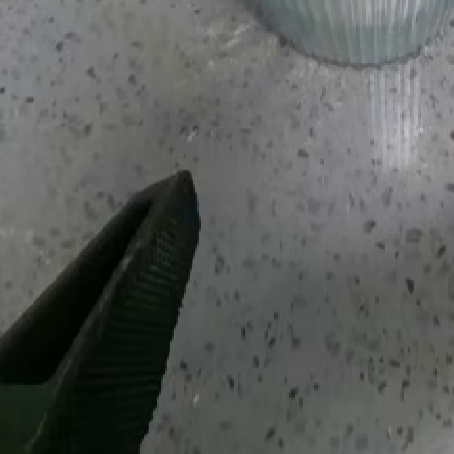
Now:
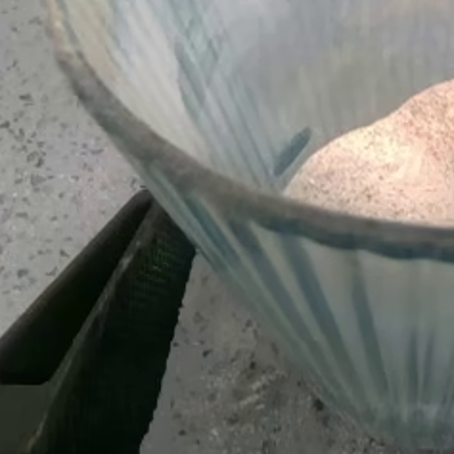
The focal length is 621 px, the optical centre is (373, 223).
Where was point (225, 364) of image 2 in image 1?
[212, 18]
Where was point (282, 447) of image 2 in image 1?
[259, 73]
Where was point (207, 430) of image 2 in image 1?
[206, 64]
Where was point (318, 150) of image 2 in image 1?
out of view
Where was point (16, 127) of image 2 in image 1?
out of view
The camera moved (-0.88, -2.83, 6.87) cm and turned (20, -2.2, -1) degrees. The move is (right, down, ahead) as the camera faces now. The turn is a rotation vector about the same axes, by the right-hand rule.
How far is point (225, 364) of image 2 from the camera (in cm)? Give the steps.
Match in image 1: (212, 18)
Lens distortion: small
Without the rotation = (212, 18) rotated by (-20, 2.2, 1) degrees = (246, 240)
Disparity in y = 240 - 364 = -124 px
Pixels from centre = 240 - 223 = 17 px
Depth = (focal length · move down - pixels from centre · move ahead) / disparity = (621 · (-2.83) - 17 · 6.87) / (-124) = (-1757.43 - 116.79) / (-124) = -1874.22 / (-124) = 15.1 cm
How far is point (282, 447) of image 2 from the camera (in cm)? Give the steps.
Match in image 1: (259, 73)
Lens distortion: small
Without the rotation = (259, 73) rotated by (-20, 2.2, 1) degrees = (287, 291)
Disparity in y = 291 - 447 = -156 px
Pixels from centre = 291 - 223 = 68 px
Depth = (focal length · move down - pixels from centre · move ahead) / disparity = (621 · (-2.83) - 68 · 6.87) / (-156) = (-1757.43 - 467.16) / (-156) = -2224.59 / (-156) = 14.3 cm
